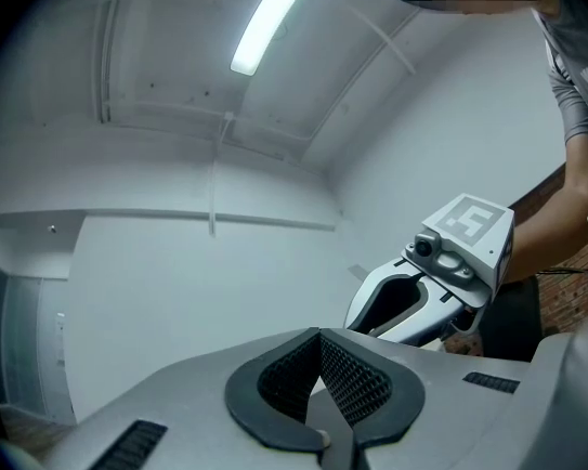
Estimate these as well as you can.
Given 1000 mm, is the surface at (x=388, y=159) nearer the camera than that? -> no
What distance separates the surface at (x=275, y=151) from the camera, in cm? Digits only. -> 219.4
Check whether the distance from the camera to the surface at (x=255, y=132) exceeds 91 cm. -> yes
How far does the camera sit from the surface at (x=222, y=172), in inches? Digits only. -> 64.4
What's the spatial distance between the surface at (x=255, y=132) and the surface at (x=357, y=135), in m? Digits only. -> 1.350
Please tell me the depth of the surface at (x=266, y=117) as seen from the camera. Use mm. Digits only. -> 1883
